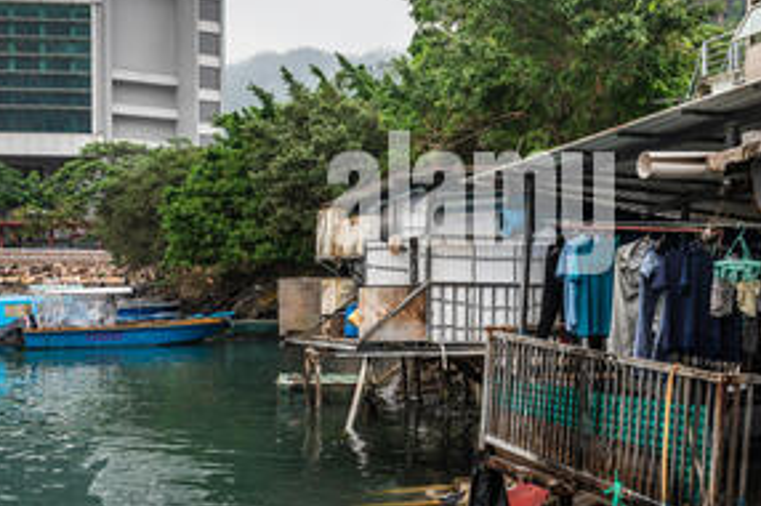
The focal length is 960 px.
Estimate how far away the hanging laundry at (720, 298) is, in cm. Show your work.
Edge pixels: (723, 277), (720, 317)
Physical size ~ 33.9 cm
Apparent size = sqrt((723 - 720)**2 + (317 - 277)**2) = 40 px
Depth = focal length * physical size / apparent size = 960 * 33.9 / 40 = 813.6 cm
